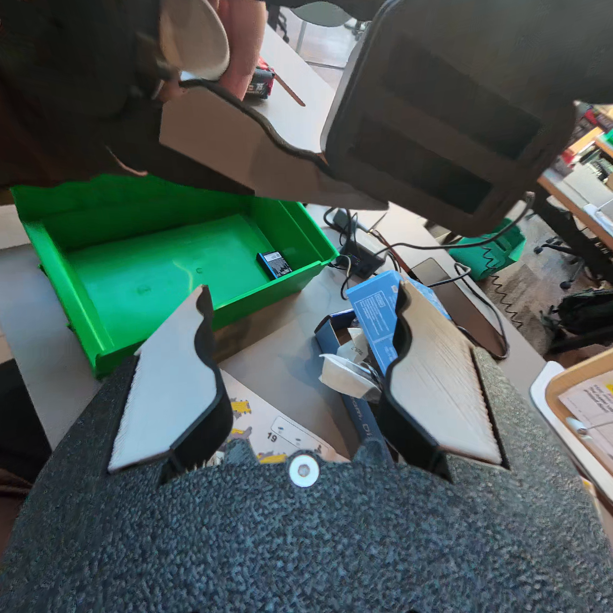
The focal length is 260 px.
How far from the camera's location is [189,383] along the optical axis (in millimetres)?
75

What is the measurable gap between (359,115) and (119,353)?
240mm

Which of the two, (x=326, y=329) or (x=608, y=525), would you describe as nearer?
(x=326, y=329)

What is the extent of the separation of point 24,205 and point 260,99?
0.462m

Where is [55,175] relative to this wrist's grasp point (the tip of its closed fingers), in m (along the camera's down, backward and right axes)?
(-0.071, -0.014, -0.162)

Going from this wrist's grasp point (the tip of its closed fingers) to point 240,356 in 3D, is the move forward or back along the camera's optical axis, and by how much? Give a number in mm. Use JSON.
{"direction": "forward", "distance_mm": 189}

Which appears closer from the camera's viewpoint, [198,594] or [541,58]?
[198,594]

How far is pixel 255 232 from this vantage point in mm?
447

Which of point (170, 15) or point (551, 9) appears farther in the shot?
point (170, 15)

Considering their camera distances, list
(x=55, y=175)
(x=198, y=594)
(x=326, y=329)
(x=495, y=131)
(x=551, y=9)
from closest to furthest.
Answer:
(x=198, y=594) → (x=551, y=9) → (x=495, y=131) → (x=55, y=175) → (x=326, y=329)

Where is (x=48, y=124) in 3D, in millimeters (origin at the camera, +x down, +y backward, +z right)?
(-97, -137, -138)

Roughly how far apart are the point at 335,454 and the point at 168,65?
363 mm

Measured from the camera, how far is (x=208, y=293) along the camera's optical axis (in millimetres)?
126

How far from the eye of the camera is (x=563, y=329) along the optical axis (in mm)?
1891

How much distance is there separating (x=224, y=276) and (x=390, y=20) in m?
0.350

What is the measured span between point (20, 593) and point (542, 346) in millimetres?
2386

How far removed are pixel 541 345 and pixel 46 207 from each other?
241.8 cm

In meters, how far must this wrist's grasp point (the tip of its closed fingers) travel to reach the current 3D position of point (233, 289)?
0.253

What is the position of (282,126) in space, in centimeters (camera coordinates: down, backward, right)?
(-35.7, -50.9, -4.8)

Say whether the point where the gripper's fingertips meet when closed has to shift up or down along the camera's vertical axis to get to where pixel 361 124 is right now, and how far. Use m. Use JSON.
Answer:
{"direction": "up", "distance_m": 0.045}

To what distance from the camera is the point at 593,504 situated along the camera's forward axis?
1.418 ft

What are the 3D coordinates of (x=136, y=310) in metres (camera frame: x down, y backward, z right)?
(0.005, -0.321, -0.212)

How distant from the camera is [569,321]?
1800 mm

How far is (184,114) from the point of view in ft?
0.315

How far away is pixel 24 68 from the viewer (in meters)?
0.086

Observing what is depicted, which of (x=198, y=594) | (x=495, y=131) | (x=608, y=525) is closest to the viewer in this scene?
(x=198, y=594)

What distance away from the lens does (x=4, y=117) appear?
13.0cm
